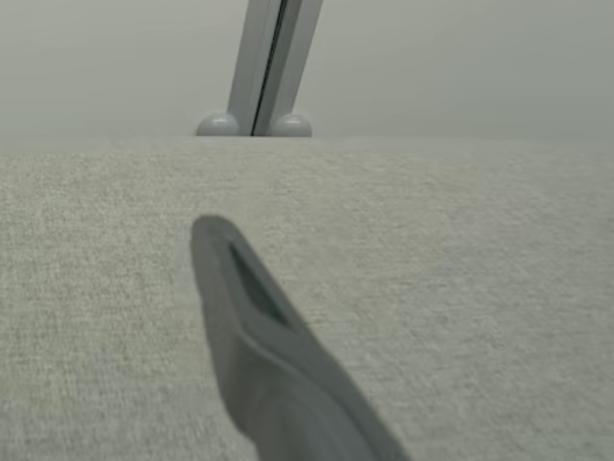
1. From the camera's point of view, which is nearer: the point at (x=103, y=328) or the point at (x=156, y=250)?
point at (x=103, y=328)
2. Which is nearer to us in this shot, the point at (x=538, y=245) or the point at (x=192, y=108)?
point at (x=538, y=245)
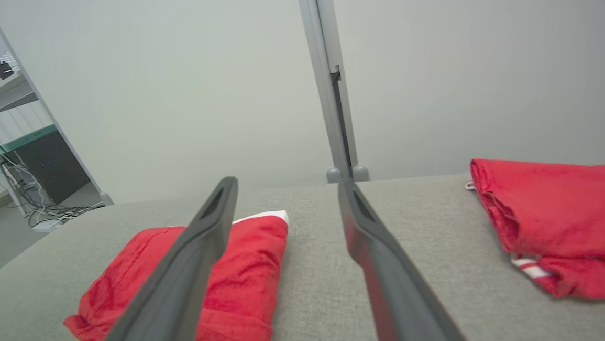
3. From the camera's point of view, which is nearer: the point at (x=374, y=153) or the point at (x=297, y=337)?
point at (x=297, y=337)
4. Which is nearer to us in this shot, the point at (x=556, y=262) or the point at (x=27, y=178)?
point at (x=556, y=262)
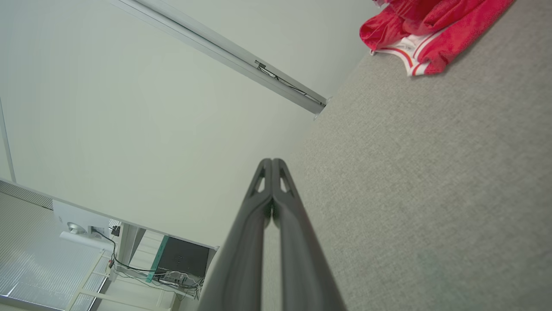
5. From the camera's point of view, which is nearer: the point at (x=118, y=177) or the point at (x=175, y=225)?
point at (x=118, y=177)
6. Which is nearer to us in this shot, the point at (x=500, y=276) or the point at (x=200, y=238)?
point at (x=500, y=276)
